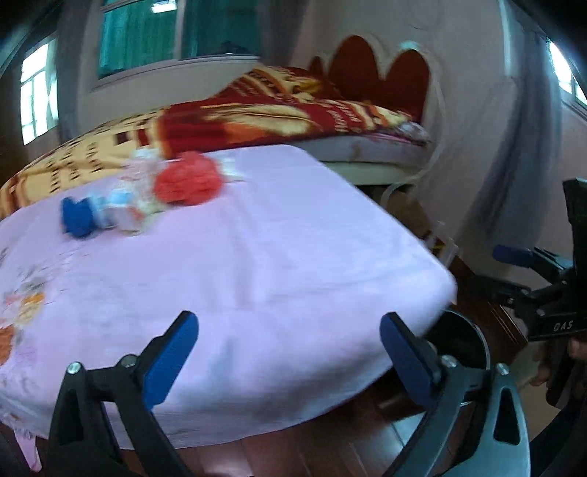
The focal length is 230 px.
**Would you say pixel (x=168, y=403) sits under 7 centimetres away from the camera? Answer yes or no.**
No.

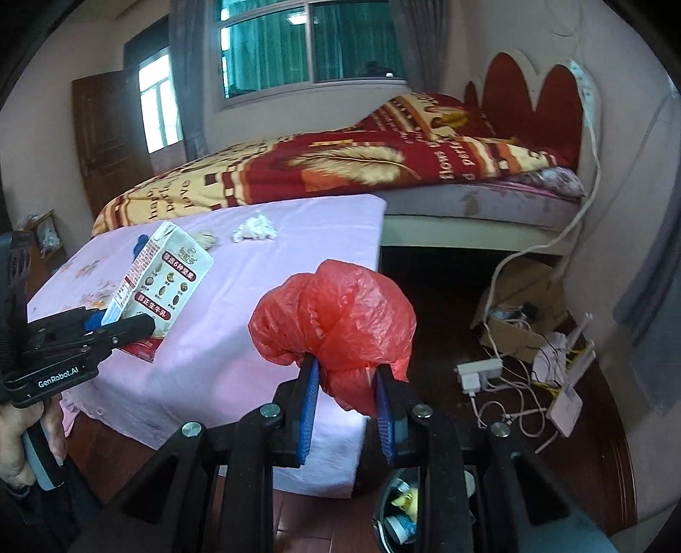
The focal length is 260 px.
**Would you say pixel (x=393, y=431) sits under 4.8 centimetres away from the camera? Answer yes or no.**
No.

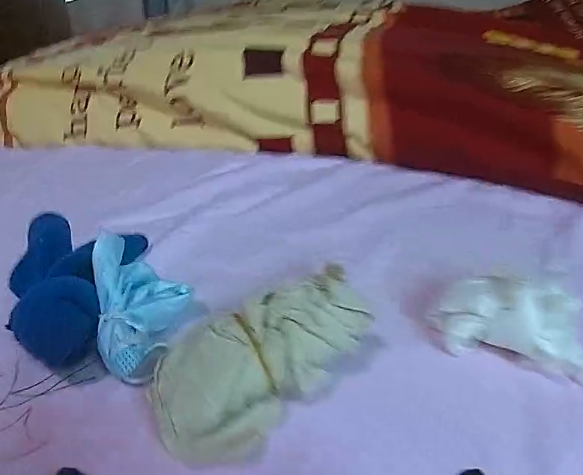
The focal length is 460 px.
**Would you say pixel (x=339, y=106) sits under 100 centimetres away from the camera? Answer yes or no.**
Yes.

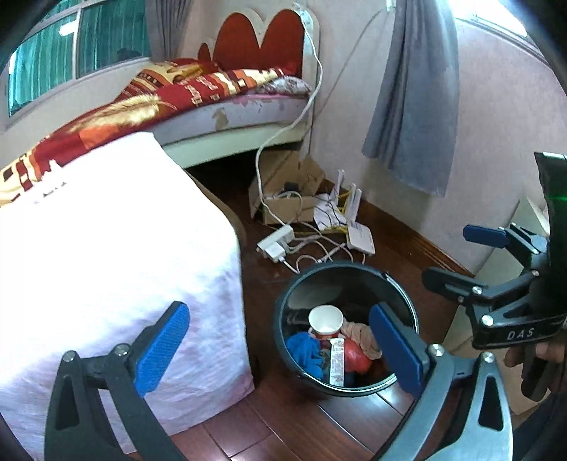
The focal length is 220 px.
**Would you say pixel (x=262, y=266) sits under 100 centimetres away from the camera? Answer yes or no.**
Yes.

